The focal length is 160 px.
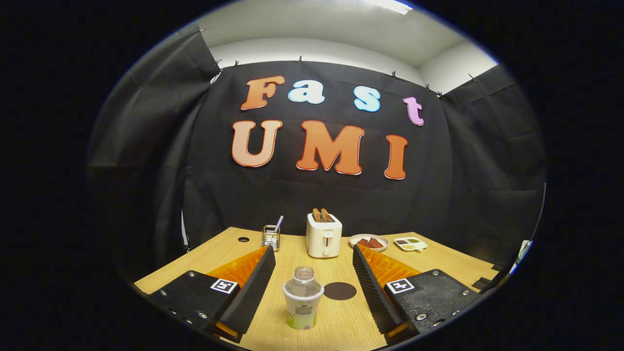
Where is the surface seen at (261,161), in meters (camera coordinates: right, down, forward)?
(-0.275, -0.116, 0.766)

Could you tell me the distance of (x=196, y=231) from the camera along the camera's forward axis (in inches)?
27.66

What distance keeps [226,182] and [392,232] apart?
991 mm

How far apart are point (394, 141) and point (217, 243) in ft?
3.520

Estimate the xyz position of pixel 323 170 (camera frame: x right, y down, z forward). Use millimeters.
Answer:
(38, -64, 783)

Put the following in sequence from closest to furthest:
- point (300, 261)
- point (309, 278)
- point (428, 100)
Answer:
point (309, 278)
point (300, 261)
point (428, 100)

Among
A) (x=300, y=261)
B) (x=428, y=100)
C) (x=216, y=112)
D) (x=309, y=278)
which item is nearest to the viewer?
(x=309, y=278)

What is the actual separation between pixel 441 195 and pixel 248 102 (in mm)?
1438

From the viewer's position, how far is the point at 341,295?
0.273m

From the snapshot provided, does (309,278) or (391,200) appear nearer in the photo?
(309,278)

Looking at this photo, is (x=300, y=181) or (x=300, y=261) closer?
(x=300, y=261)

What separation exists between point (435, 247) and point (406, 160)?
0.587 metres

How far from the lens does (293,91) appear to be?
0.805 meters

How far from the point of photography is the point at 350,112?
812 mm

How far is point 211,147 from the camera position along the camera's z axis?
74.8 cm

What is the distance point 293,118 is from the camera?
30.86 inches

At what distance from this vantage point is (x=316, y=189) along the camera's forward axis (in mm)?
779

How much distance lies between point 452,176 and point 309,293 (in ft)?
4.174

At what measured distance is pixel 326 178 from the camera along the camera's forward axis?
0.783 metres

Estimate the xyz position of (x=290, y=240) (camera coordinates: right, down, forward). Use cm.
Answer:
(-11.2, 29.5, 65.6)

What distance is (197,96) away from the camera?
67.6 centimetres

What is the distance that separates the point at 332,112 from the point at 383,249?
0.820 meters
